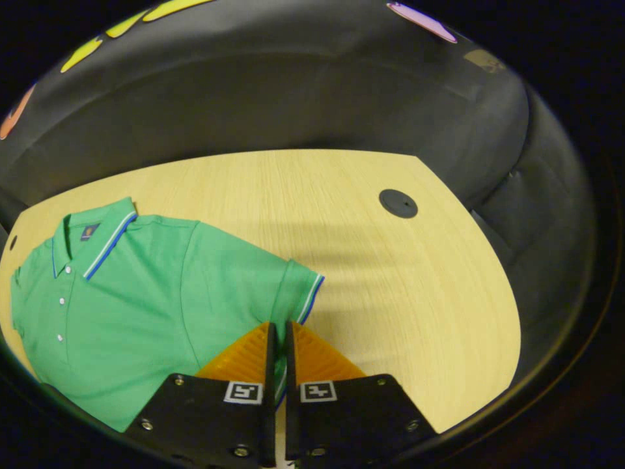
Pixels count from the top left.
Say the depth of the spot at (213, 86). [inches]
~7.6 inches.

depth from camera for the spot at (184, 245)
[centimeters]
~17.2 centimeters.

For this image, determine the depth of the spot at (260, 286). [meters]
~0.157 meters.

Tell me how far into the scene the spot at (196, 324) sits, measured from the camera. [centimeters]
~13.3 centimeters.

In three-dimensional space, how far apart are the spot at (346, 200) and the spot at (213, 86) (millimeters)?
~251 millimeters.

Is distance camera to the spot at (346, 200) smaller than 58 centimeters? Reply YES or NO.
YES.

